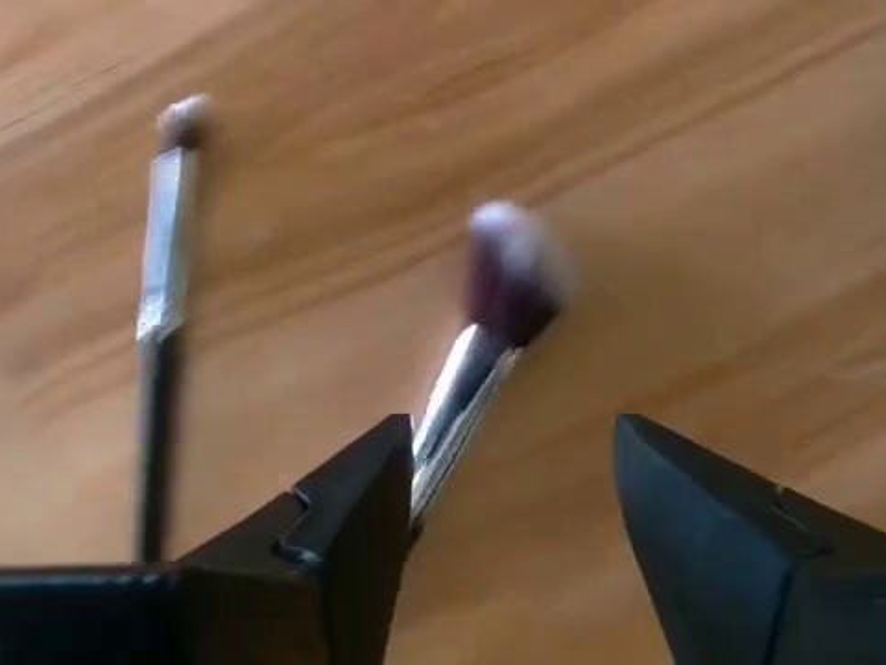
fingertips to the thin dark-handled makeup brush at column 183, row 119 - Left by 7.5 centimetres / up by 5.4 centimetres / forward by 4.7 centimetres.
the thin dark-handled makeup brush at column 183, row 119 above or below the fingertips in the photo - Above.
